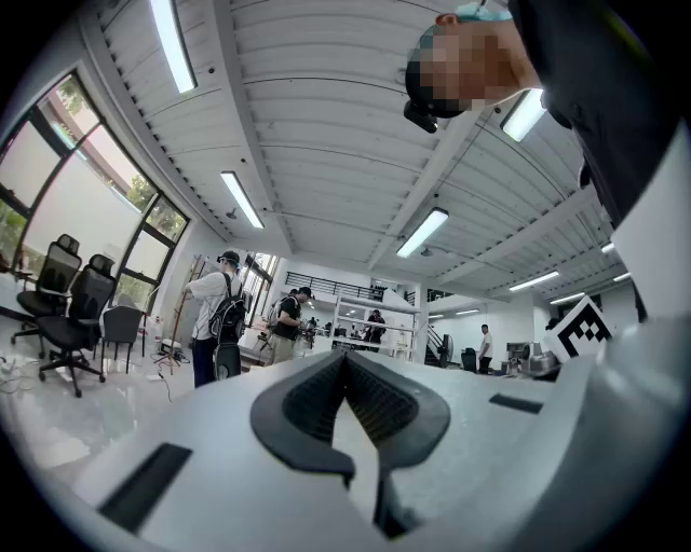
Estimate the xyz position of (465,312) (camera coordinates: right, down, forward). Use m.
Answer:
(3.800, 1.222, 4.336)

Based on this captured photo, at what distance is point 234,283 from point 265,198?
1.420 metres

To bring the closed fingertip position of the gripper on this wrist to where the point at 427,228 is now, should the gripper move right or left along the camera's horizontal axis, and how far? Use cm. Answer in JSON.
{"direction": "right", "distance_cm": 104.5}

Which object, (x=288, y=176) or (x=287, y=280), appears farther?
(x=287, y=280)

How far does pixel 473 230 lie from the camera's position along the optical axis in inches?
87.79

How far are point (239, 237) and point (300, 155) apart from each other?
10.960 feet

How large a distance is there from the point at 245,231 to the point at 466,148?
4356 millimetres

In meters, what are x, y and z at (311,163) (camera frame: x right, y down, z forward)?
(-0.392, -1.332, 1.739)

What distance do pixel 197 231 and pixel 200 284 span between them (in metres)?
2.719

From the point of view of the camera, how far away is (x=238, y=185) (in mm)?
1696

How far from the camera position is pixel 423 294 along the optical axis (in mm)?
3947

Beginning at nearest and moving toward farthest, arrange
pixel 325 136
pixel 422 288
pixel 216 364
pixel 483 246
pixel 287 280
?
pixel 216 364, pixel 325 136, pixel 483 246, pixel 422 288, pixel 287 280

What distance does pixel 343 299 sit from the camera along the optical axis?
3383 mm

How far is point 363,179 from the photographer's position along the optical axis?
73.37 inches

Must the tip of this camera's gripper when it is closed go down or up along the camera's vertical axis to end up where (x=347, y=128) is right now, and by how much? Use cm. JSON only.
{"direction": "up", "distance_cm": 147.2}

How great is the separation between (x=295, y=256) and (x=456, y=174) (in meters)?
3.678

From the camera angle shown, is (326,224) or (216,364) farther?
(326,224)

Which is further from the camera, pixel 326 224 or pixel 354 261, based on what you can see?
pixel 354 261

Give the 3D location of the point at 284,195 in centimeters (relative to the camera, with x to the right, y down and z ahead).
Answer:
(-92.7, -121.2, 232.6)

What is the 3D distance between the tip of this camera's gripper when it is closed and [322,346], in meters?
2.355

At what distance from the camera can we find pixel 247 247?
3.967 metres

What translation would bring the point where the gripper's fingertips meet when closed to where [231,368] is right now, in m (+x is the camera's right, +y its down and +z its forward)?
(-1.055, 0.837, 1.110)

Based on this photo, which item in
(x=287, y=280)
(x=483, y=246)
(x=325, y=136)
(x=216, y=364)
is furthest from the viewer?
(x=287, y=280)

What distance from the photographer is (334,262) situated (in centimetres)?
410.7

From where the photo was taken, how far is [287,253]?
158.07 inches

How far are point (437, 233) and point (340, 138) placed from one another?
83.53 inches

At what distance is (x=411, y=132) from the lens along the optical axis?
1198mm
